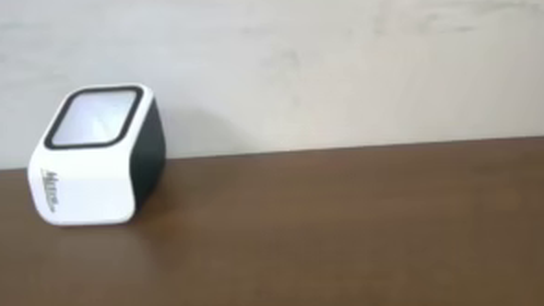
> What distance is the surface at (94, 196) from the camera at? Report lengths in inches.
21.3 inches
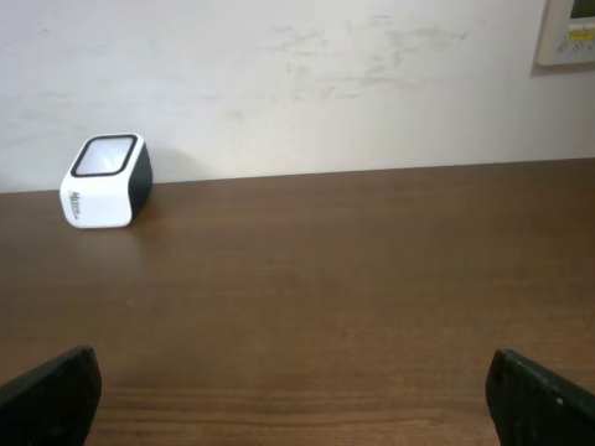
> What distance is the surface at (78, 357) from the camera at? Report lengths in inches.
3.4 inches
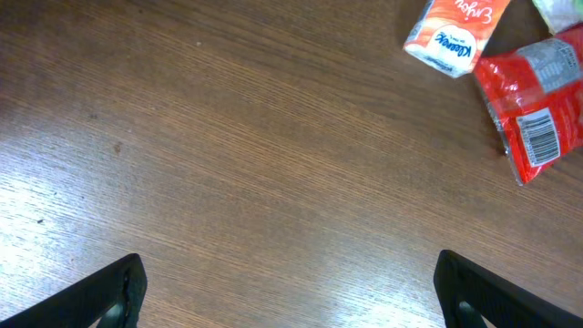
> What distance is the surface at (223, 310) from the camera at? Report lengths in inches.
10.5 inches
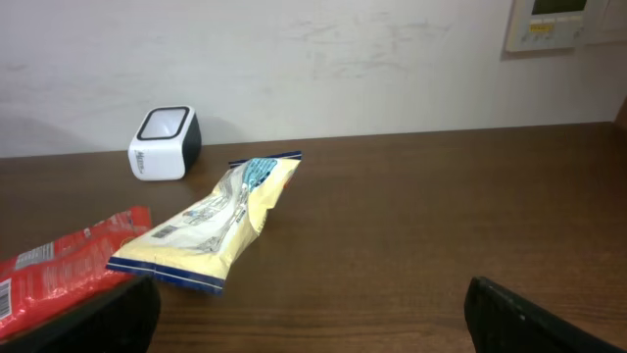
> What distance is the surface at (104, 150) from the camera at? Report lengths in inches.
25.9 inches
